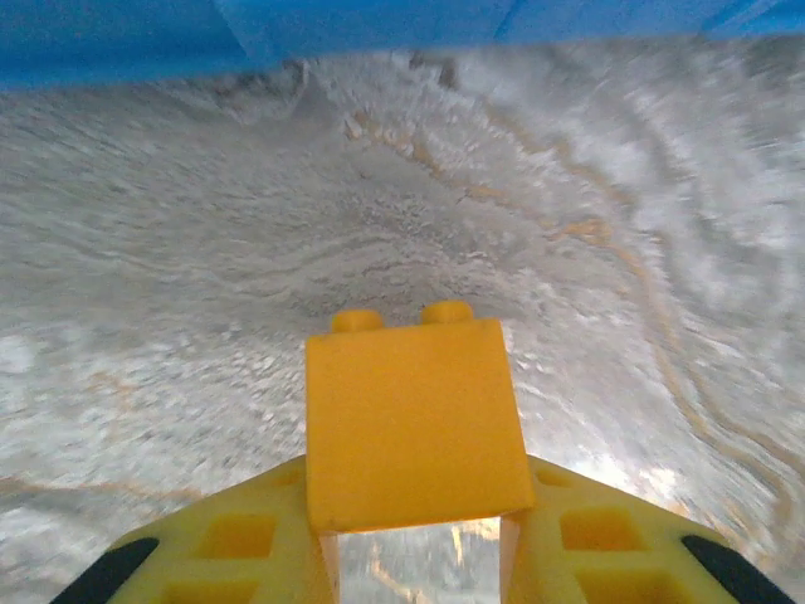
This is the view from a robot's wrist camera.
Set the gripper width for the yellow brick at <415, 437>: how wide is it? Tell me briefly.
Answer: Probably around 28 mm.
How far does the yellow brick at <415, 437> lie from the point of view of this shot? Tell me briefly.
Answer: 66 mm from the camera.
